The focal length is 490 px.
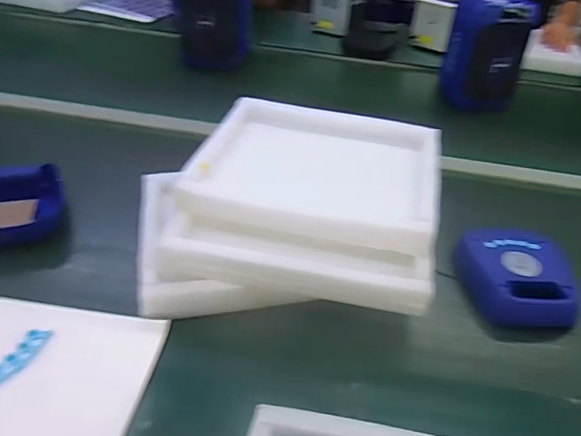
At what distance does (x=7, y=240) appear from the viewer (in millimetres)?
774

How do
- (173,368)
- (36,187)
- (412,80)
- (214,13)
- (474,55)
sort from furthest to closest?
(412,80), (214,13), (474,55), (36,187), (173,368)

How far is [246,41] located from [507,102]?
2.230 feet

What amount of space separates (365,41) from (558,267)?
0.98 m

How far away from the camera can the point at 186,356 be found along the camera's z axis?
22.83 inches

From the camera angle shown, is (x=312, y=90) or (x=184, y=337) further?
(x=312, y=90)

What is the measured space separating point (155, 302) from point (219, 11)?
0.83 metres

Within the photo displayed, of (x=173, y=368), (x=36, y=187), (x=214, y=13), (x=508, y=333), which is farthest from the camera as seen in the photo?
(x=214, y=13)

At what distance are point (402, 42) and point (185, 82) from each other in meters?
0.68

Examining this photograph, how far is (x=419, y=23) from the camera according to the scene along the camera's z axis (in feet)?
4.73

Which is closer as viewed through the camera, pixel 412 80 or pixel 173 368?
pixel 173 368

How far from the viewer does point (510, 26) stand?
1.07 metres

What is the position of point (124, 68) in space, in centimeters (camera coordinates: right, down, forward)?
(-51.5, -46.3, 153.4)

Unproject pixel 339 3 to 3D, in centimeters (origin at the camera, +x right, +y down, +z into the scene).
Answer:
(14.8, -64.0, 144.2)

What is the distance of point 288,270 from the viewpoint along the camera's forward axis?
0.66 m

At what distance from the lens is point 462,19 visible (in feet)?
3.63

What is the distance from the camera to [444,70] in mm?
1189

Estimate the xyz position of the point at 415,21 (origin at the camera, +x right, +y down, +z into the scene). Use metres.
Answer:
(0.378, -0.594, 1.452)

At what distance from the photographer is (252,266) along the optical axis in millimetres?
646

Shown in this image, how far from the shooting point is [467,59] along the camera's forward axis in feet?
3.57

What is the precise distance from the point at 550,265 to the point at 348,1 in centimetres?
105.0

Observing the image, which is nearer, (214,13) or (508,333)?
(508,333)

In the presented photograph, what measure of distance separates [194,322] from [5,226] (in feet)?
1.17
